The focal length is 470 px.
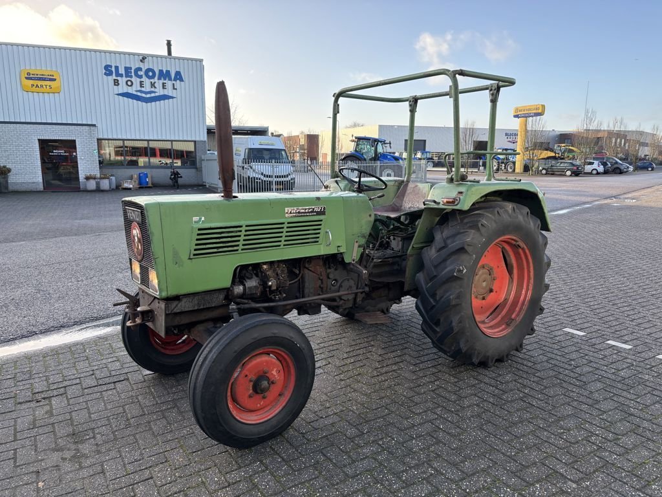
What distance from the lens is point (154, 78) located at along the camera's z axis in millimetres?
19844

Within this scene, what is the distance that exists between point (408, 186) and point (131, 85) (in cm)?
1877

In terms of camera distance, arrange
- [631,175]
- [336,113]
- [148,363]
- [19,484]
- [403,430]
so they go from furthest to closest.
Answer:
[631,175] > [336,113] > [148,363] > [403,430] > [19,484]

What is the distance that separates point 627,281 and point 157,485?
6.24 m

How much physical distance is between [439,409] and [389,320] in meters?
1.04

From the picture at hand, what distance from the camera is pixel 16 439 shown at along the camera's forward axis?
2734 mm

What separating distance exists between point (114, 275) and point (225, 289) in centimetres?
420

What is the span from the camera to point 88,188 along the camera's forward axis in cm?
1906

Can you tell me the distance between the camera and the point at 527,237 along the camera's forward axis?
3721 millimetres

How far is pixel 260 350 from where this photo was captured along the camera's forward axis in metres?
2.64

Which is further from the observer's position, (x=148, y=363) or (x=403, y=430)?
(x=148, y=363)

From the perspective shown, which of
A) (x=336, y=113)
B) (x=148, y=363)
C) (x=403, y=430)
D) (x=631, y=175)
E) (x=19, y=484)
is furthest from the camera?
(x=631, y=175)

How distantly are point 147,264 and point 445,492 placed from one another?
6.72 ft

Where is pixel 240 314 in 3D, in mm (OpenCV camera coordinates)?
(-599, 432, 3070)

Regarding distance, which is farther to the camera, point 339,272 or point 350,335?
point 350,335

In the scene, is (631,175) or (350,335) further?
(631,175)

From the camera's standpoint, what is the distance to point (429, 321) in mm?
3346

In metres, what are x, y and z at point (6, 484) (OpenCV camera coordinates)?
(-1.64, 1.19, 2.35)

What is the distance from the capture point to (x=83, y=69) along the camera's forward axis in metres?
18.8

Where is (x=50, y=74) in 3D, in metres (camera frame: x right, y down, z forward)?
(-11.08, -6.87, 18.38)

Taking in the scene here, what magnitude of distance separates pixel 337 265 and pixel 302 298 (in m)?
0.39

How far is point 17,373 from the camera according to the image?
357 centimetres

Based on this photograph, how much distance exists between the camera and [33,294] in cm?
554
